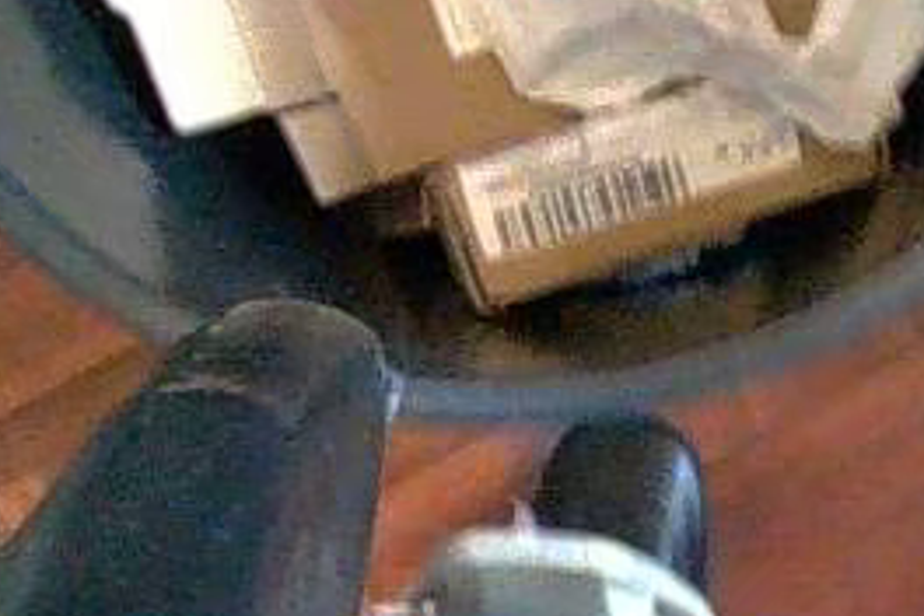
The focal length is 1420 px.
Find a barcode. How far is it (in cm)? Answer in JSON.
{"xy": [621, 183], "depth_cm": 33.3}
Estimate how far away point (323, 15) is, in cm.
33.0
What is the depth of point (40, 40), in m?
0.292
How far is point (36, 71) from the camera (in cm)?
28.6
